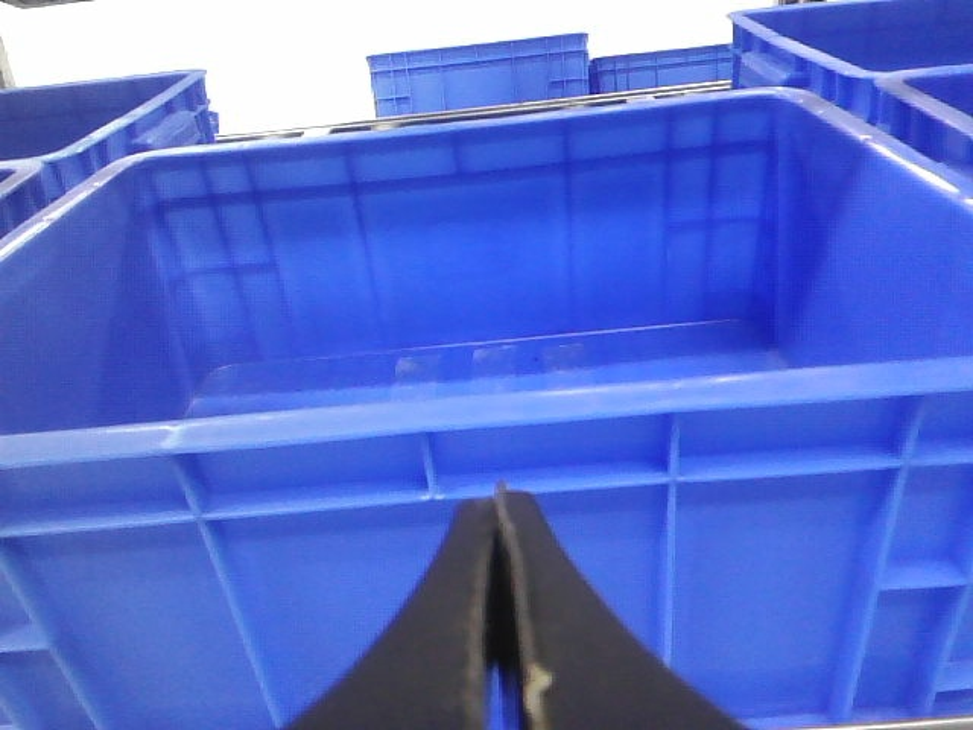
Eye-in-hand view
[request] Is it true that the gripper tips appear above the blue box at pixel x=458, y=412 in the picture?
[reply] no
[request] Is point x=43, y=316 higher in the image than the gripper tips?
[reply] yes
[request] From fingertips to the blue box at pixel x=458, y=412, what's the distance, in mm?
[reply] 83
